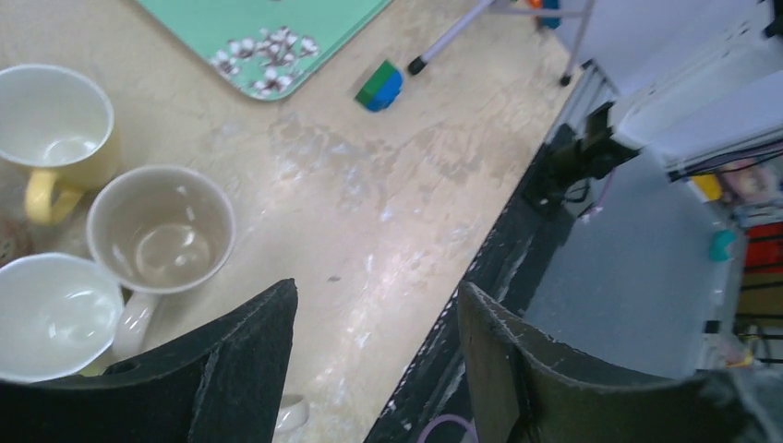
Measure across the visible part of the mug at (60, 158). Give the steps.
Actual size ~ 12.1 cm
Edges: (60, 66), (60, 221)
Size in pixels = 221 - 66 = 155 px
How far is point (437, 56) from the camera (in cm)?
62.3
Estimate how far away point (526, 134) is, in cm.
68.0
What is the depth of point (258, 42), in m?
0.48
